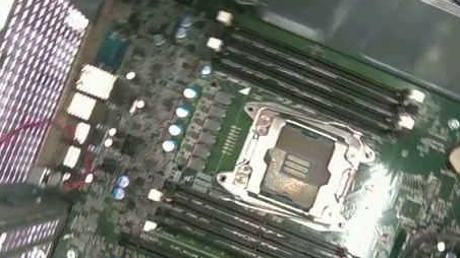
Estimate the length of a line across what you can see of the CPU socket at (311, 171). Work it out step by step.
True size: about 8.6 cm
Endpoints: (243, 148), (351, 185)
Size in pixels = sqrt((351 - 243)^2 + (185 - 148)^2) = 114 px
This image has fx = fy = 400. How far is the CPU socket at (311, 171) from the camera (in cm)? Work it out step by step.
Distance from the camera = focal length * true size / size in pixels = 400 * 8.6 / 114 = 30.2 cm
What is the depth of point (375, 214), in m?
0.305
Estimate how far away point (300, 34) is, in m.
0.303
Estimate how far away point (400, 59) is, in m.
0.281
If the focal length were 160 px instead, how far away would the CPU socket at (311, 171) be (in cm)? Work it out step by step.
Distance from the camera = focal length * true size / size in pixels = 160 * 8.6 / 114 = 12.1 cm
